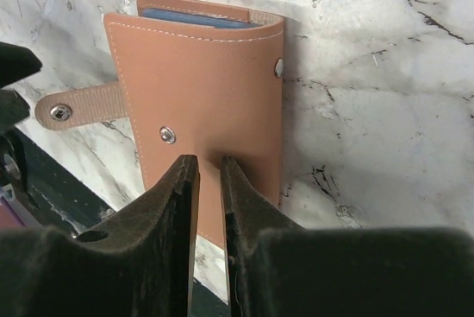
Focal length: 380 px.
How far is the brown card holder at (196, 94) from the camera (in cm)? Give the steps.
Actual size ~ 8.5 cm
Opposite edges: (107, 33), (281, 154)
Apparent size = sqrt((281 - 107)**2 + (154 - 33)**2) = 212 px
Depth = focal length * actual size / apparent size = 380 * 8.5 / 212 = 15.2 cm
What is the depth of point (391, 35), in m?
0.107
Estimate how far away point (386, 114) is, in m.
0.116
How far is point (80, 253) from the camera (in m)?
0.039
